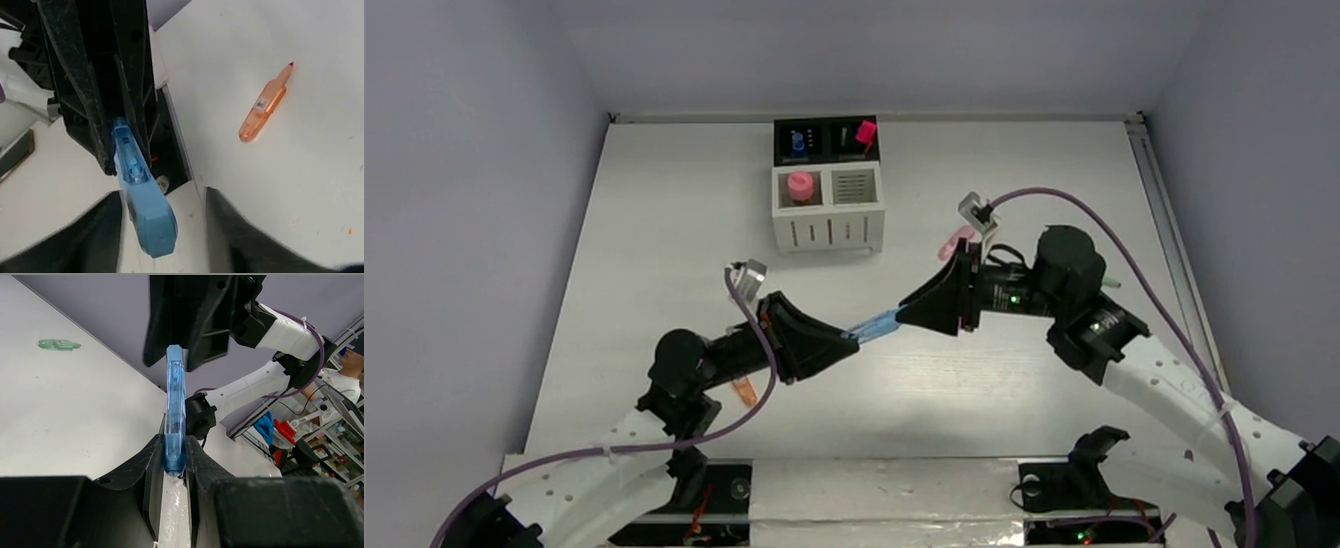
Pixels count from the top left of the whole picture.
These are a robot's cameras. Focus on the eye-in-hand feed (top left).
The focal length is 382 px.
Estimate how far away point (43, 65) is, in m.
0.37
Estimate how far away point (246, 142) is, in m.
0.48
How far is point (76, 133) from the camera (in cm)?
26.0
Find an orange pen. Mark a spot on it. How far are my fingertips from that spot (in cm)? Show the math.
Where the fingertips would meet: at (163, 198), depth ≈ 14.9 cm
Orange pen: at (265, 105), depth ≈ 46.7 cm
Ahead = object depth − fingertip depth = 46.7 − 14.9 = 31.8 cm
Right of the fingertips ≈ 11.3 cm
Down from the fingertips ≈ -7.2 cm
Straight-line distance = √(ahead² + right² + down²) = √(31.8² + 11.3² + (-7.2)²) = 34.5 cm
